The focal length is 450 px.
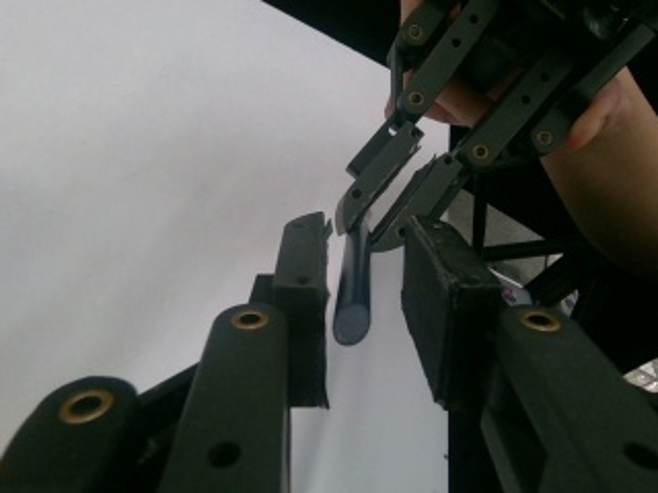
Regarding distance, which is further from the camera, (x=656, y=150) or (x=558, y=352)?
(x=656, y=150)

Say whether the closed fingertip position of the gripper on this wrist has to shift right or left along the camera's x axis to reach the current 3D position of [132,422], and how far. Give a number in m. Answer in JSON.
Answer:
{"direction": "left", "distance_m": 0.033}

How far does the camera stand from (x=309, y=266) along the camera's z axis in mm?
85

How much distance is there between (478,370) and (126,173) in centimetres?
21.9

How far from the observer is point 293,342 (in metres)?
0.080

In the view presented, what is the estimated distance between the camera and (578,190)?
30.0cm

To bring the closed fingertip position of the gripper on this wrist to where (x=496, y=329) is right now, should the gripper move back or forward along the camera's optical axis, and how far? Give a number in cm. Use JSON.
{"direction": "back", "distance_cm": 3.6}

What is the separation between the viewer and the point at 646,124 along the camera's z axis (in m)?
0.265

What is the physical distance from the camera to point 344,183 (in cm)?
32.2

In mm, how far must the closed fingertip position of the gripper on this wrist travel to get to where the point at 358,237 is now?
31

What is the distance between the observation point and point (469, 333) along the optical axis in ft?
0.258

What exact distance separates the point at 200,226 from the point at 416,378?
5.53 inches

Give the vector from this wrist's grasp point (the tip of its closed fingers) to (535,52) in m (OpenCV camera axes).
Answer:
(0.061, -0.067, 0.037)

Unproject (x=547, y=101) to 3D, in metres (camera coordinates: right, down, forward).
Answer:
(0.072, -0.047, 0.147)

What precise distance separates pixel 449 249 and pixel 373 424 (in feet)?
0.475

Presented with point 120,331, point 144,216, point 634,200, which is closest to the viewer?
point 120,331

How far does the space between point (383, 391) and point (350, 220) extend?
4.55 inches

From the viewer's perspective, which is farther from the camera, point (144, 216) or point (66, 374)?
point (144, 216)

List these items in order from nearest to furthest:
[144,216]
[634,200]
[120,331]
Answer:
1. [120,331]
2. [144,216]
3. [634,200]

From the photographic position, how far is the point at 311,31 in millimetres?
464

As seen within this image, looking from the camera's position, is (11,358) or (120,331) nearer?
(11,358)

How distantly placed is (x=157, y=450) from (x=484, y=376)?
0.055 meters

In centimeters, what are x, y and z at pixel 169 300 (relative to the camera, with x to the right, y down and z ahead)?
(-7.3, 2.5, 20.3)

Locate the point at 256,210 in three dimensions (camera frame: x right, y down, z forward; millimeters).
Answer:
(-44, -21, 265)

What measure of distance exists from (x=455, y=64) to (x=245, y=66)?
26.4cm

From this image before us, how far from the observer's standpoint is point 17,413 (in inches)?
5.94

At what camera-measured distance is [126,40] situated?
319 mm
